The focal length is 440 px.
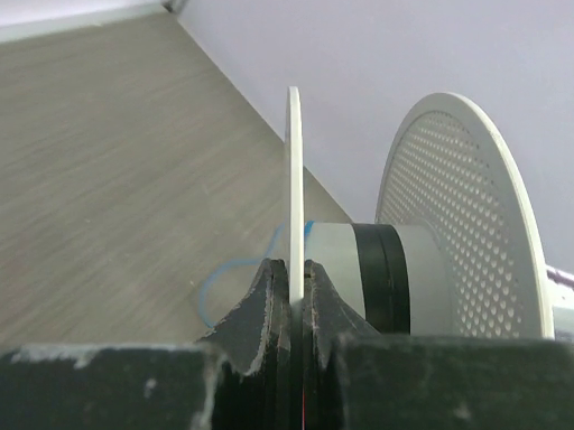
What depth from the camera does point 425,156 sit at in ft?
0.61

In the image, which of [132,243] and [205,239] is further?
[205,239]

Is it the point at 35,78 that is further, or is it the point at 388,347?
the point at 35,78

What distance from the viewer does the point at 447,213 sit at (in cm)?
16.4

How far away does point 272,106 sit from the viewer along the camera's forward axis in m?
0.89

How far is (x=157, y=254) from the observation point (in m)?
0.59

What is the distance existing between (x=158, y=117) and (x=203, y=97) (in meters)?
0.12

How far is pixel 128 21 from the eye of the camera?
77.3 cm

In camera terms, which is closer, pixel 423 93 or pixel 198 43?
pixel 423 93

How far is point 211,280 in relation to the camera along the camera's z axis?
619 mm

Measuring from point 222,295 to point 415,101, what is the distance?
46.6cm

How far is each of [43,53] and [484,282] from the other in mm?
694

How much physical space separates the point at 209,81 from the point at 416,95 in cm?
38.0

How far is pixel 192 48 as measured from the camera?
843 mm

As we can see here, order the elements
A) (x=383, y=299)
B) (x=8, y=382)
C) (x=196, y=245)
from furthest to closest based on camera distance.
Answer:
(x=196, y=245) > (x=383, y=299) > (x=8, y=382)

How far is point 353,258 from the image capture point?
18.5 centimetres

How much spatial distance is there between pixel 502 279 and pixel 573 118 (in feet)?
2.22

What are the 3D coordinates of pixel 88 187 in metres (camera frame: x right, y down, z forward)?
(-0.256, -0.036, 0.576)

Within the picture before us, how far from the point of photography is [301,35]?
31.74 inches

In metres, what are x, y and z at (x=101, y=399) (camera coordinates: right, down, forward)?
(-0.013, 0.013, 0.032)

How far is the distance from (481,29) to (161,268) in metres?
0.59

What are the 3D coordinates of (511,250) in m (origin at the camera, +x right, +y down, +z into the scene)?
(0.064, 0.010, 0.122)

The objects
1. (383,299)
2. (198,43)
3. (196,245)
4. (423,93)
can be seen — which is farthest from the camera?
(198,43)
